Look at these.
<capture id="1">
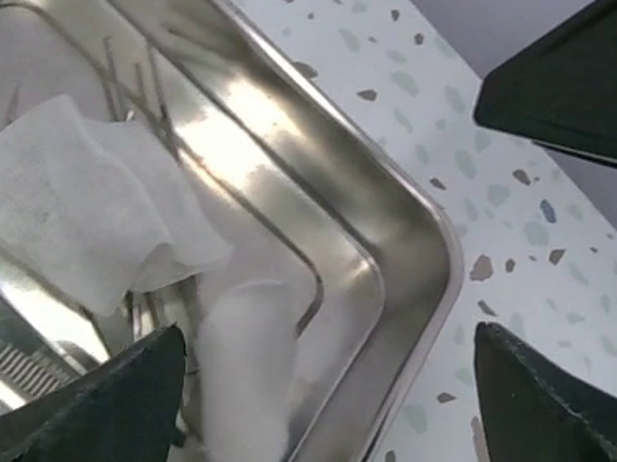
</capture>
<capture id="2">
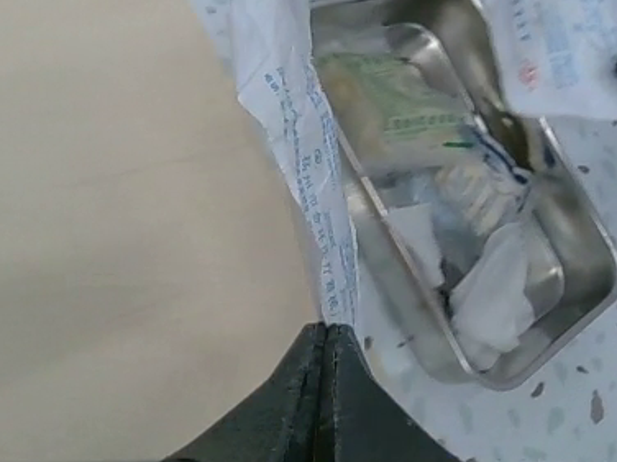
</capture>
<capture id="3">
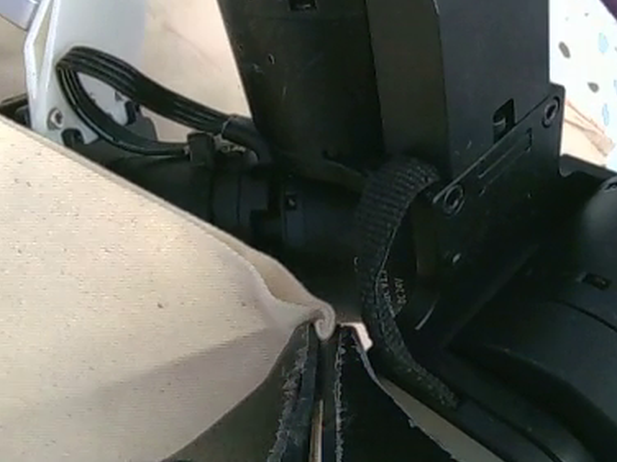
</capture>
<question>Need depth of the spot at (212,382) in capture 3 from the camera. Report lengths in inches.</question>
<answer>6.4 in</answer>
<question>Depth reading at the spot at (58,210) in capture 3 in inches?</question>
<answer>5.9 in</answer>
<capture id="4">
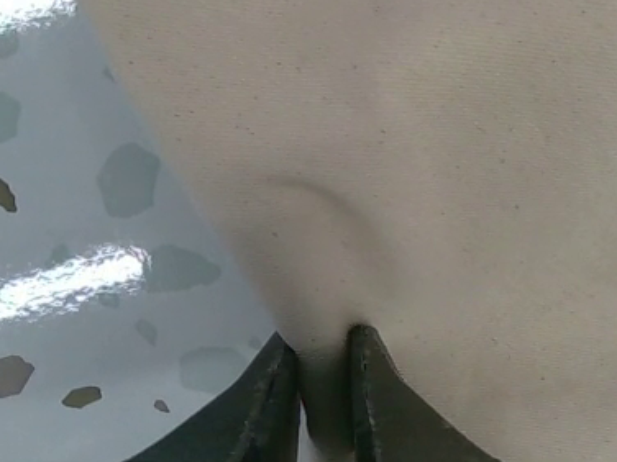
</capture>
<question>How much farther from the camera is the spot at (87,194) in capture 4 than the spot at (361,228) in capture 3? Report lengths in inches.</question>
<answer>1.2 in</answer>
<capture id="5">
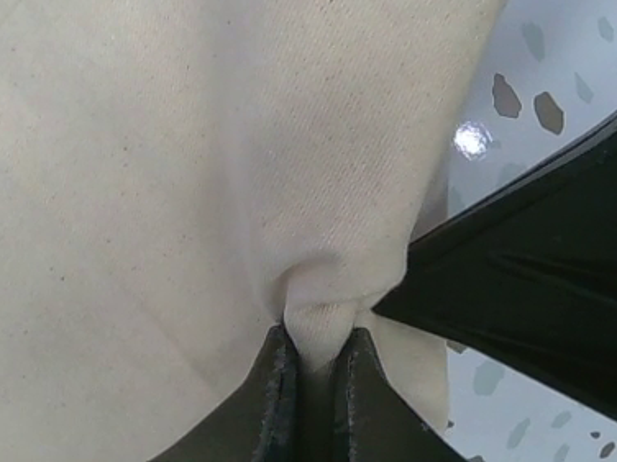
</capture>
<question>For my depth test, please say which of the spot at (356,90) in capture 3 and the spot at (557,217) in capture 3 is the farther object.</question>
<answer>The spot at (557,217) in capture 3</answer>
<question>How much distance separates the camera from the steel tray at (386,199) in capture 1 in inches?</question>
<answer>10.5 in</answer>
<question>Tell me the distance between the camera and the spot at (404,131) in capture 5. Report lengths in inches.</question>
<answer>4.9 in</answer>
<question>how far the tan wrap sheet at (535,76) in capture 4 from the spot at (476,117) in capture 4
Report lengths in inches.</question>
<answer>0.7 in</answer>
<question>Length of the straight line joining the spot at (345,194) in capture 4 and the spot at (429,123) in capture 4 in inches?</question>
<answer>1.0 in</answer>
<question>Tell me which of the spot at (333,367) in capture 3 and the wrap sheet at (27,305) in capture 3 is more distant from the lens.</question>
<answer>The wrap sheet at (27,305) in capture 3</answer>
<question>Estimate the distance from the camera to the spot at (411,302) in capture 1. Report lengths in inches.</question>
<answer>10.5 in</answer>
